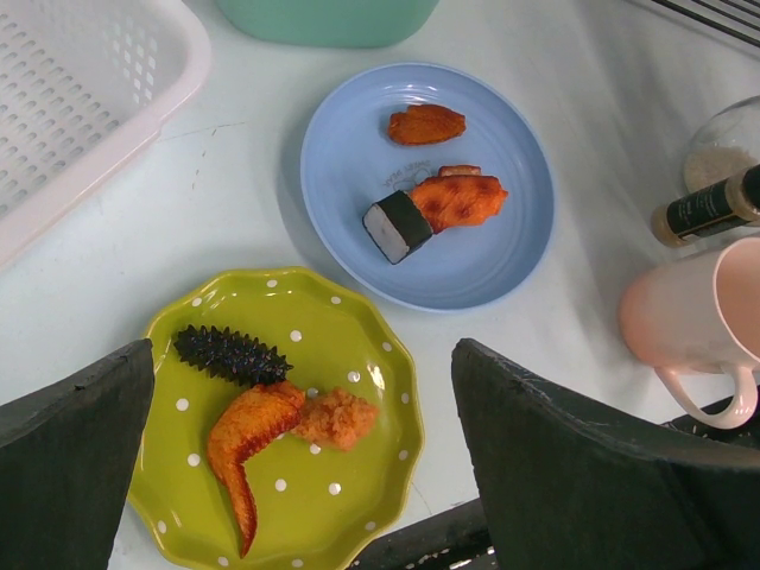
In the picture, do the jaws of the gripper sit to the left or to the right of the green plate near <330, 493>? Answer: Left
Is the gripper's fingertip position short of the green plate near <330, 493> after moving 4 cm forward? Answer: No
